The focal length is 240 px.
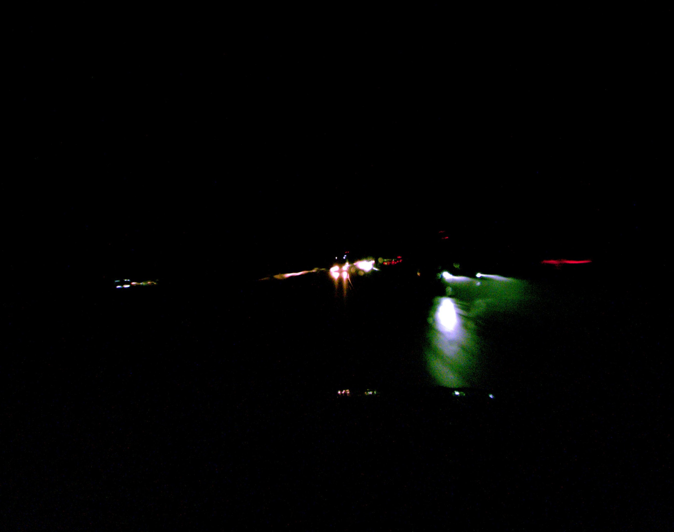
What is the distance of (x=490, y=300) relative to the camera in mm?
10290

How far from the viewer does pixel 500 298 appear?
10.8 metres

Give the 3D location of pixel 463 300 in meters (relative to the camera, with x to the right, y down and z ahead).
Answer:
(5.69, 1.43, 10.76)

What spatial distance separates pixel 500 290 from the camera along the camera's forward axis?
14294 millimetres

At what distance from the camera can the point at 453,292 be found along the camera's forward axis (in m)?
13.1

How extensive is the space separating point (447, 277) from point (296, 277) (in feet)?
78.5

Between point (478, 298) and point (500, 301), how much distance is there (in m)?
1.00

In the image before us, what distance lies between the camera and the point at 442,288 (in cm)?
1481

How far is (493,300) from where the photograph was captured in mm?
10228

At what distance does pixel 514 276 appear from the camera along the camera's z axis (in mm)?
13280

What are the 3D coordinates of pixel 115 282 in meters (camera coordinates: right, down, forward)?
(-23.13, 1.44, 24.59)

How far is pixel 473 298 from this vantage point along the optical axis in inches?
429

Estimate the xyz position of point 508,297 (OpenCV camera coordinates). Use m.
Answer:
(8.25, 1.37, 11.47)

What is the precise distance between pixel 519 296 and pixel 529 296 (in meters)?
0.39

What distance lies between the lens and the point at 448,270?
15.5m
